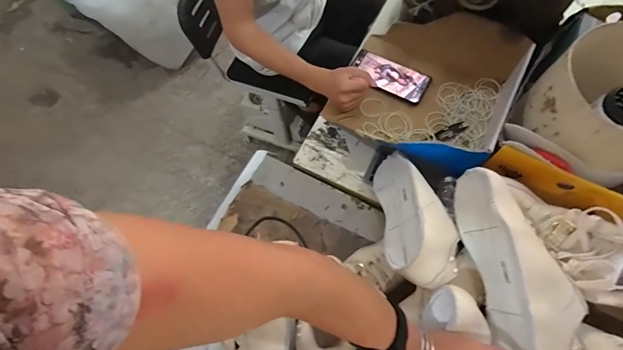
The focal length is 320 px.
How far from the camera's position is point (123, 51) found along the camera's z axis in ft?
5.759

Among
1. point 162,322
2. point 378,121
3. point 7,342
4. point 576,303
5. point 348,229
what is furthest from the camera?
point 378,121

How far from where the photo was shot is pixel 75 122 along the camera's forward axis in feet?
5.778

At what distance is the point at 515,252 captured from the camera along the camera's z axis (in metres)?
0.386

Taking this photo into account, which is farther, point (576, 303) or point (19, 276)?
point (576, 303)

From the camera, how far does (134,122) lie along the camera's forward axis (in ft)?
5.492

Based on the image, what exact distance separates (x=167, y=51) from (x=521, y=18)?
151.7 centimetres

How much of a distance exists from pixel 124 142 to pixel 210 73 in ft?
1.891

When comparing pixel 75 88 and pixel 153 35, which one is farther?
pixel 75 88

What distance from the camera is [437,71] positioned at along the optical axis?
0.681m

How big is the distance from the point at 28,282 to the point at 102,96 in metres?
2.003

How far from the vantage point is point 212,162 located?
1.523 metres

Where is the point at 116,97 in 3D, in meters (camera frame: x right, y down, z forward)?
(-1.047, -0.419, 1.730)

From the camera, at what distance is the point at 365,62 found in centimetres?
69.4

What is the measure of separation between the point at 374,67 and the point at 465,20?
7.36 inches

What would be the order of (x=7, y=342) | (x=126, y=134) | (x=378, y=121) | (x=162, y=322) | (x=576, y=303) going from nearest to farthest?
(x=7, y=342) < (x=162, y=322) < (x=576, y=303) < (x=378, y=121) < (x=126, y=134)

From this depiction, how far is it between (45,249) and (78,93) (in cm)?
211.8

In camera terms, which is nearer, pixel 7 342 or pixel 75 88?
pixel 7 342

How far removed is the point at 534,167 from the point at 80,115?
2.062 metres

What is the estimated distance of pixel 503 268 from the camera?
0.398 m

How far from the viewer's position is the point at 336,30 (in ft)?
3.708

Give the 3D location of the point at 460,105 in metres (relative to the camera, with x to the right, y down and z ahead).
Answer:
(0.301, -0.141, 0.654)

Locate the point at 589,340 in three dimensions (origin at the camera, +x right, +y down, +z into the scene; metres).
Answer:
(0.334, 0.199, 0.389)
